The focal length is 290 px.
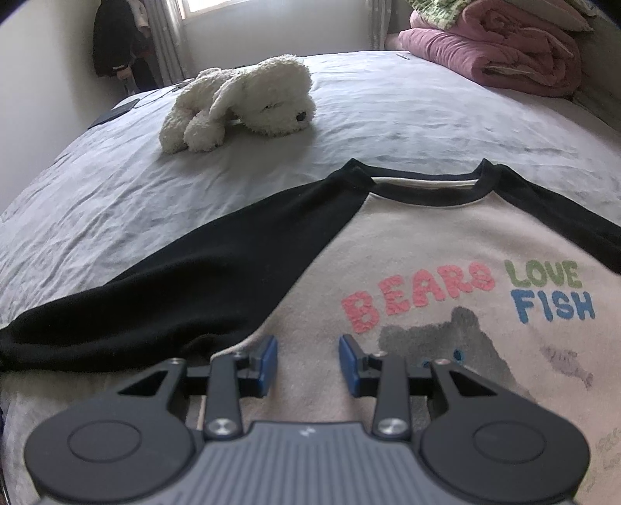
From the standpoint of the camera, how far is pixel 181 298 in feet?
0.640

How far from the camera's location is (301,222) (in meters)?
0.240

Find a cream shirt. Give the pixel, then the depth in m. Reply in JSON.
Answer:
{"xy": [427, 249], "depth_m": 0.205}

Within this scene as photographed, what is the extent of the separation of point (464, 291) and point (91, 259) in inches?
14.15

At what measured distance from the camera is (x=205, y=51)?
67.30 inches

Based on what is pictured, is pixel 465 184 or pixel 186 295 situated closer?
pixel 186 295

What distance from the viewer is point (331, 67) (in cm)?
77.0

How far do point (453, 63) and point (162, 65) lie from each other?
2132 mm

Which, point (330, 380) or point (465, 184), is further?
point (465, 184)

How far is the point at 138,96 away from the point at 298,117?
4.335 feet

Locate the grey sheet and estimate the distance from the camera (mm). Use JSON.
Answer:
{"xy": [117, 183], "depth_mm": 390}

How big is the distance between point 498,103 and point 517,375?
2.033 ft

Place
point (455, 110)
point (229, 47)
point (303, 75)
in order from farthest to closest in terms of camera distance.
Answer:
point (229, 47) → point (455, 110) → point (303, 75)

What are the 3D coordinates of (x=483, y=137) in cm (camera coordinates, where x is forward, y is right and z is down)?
(33.8, 26.2, -20.3)

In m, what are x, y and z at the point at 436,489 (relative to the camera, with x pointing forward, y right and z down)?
(0.040, 0.025, 0.041)

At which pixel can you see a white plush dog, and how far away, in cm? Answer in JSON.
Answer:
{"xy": [241, 101], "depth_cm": 35.8}

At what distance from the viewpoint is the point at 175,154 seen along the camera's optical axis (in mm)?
411

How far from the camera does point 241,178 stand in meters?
0.318

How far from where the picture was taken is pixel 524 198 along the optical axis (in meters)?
0.226

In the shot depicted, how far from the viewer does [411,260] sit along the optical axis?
20.0cm
